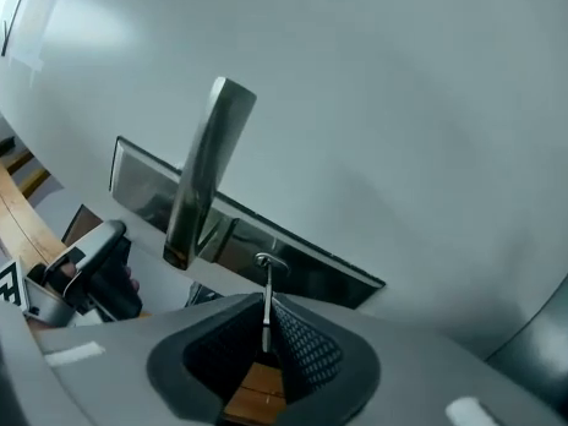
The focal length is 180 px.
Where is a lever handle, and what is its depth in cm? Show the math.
Position in the image: (205, 174)
Opposite edges: (184, 166), (220, 180)
Size in pixels = √((220 - 184)² + (180 - 166)²) = 39 px
Real size ≈ 2.2 cm
Distance from the camera = focal length · real size / size in pixels = 180 · 2.2 / 39 = 10.2 cm
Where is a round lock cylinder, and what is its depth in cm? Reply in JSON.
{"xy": [271, 260], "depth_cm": 18.1}
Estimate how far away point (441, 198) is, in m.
0.140
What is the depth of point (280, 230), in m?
0.169
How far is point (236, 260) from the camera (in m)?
0.186
